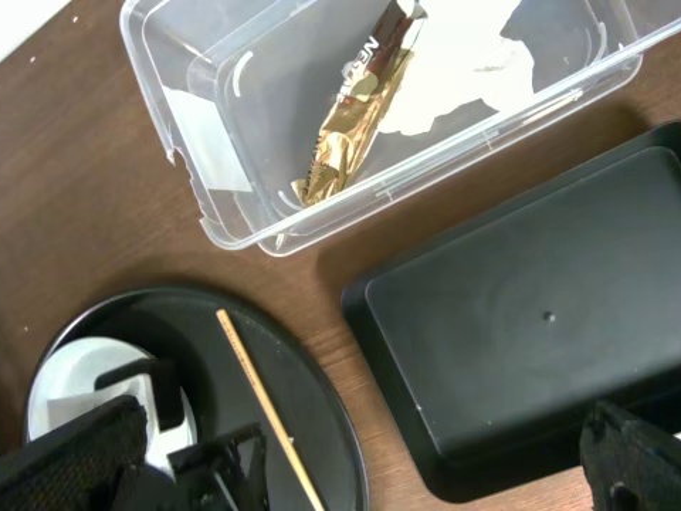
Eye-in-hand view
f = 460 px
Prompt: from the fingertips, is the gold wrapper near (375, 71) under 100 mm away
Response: no

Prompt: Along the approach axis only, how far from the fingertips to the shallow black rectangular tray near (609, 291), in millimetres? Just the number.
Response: 222

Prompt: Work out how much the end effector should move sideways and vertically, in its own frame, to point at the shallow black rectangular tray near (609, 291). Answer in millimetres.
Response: right: 180, down: 93

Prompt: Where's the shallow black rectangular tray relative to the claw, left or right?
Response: right

